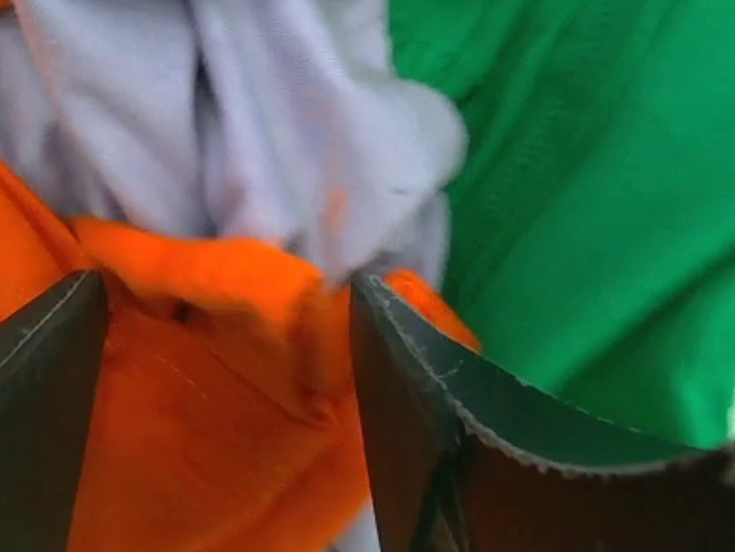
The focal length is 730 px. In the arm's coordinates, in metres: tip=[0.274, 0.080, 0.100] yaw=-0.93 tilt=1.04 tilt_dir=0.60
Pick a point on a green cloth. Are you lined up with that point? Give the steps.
Green cloth: pixel (651, 77)
Spot straight below the gripper: (224, 288)
Gap right in the picture ≈ 0.087 m
Gap up in the picture ≈ 0.043 m
Picture right, in the arm's axes = (cos(yaw), sin(yaw)) = (cos(-0.93), sin(-0.93)) = (0.598, -0.802)
Picture up, in the arm's axes = (-sin(yaw), cos(yaw)) = (0.802, 0.598)
Move = gap right · picture right + gap up · picture up = 0.087 · (0.598, -0.802) + 0.043 · (0.802, 0.598) = (0.087, -0.044) m
Target = tip + move = (0.274, 0.080) + (0.087, -0.044) = (0.361, 0.036) m
Length of the move = √(0.087² + (-0.044)²) = 0.097 m
Lined up (within 0.02 m)? 0.097 ≥ 0.02, so no
